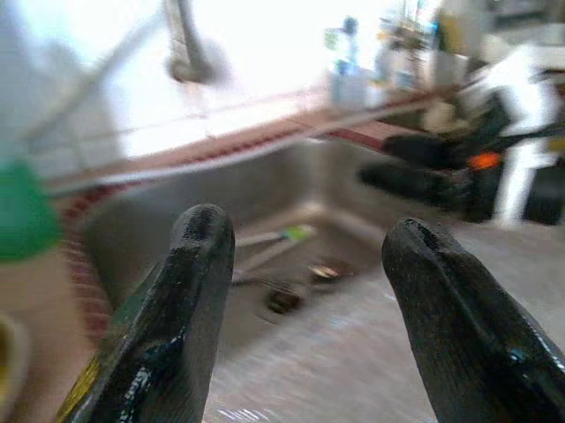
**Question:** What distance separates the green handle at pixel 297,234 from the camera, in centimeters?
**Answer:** 56.7 cm

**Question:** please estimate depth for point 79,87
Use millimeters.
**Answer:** 435 mm

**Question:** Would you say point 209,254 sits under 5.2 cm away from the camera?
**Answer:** nope

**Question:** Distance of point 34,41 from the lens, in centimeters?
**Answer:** 39.9 cm

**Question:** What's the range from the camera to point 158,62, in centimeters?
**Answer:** 48.1 cm

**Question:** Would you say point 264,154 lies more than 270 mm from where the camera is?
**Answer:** yep

